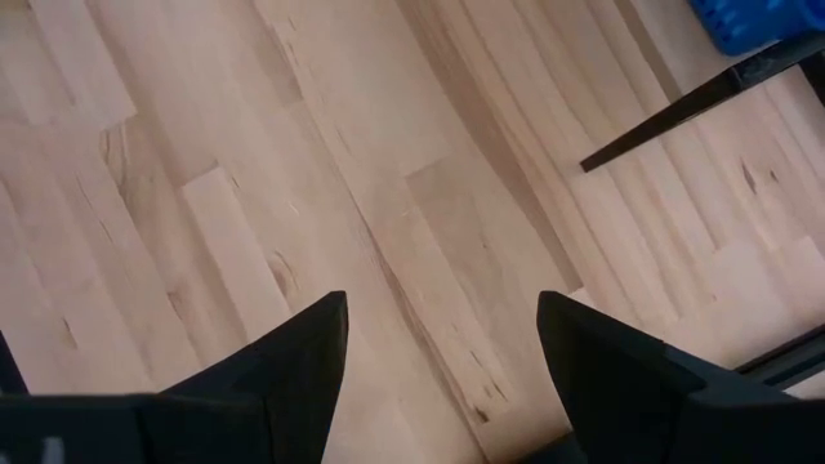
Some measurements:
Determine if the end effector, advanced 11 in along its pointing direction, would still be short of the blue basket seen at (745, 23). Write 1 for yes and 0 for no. 0
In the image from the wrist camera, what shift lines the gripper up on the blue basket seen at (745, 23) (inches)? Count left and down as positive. -5.7, -3.1
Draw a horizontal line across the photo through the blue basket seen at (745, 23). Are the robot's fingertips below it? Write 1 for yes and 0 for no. 1
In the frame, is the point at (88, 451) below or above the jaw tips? below
